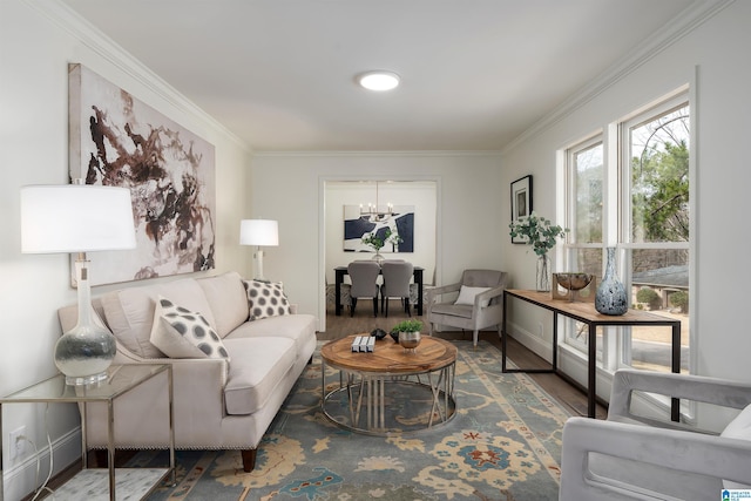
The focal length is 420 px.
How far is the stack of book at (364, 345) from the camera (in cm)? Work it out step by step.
Edge pixels: (351, 344), (375, 344)
Physical size ≈ 15.9 cm
Size in pixels = 375 - 351 = 24 px
Depth = focal length · physical size / size in pixels = 420 · 15.9 / 24 = 278.2 cm
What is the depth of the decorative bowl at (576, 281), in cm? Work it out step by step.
Edge pixels: (555, 278), (593, 278)
Physical size ≈ 28.2 cm
Size in pixels = 593 - 555 = 38 px
Depth = focal length · physical size / size in pixels = 420 · 28.2 / 38 = 311.7 cm
